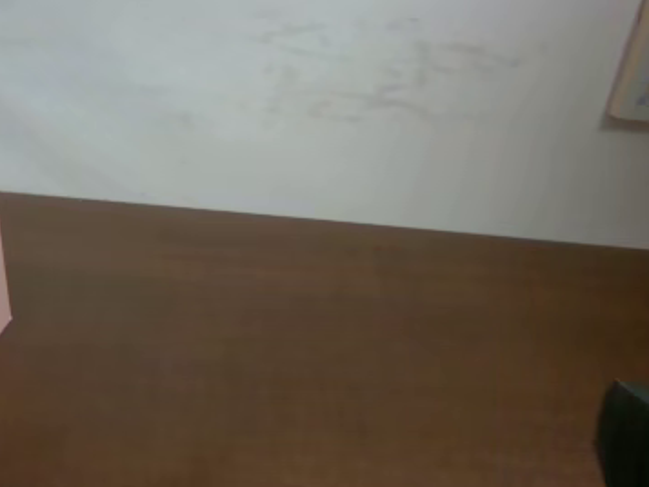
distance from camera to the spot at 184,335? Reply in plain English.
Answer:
426 millimetres from the camera.
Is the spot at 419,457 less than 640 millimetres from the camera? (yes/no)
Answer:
Yes.
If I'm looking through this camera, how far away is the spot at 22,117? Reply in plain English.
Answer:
569 millimetres from the camera.
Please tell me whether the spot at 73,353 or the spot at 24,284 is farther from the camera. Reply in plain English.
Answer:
Looks like the spot at 24,284.
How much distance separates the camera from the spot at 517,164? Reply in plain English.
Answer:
The depth is 634 millimetres.
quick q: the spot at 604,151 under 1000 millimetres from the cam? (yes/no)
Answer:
Yes.
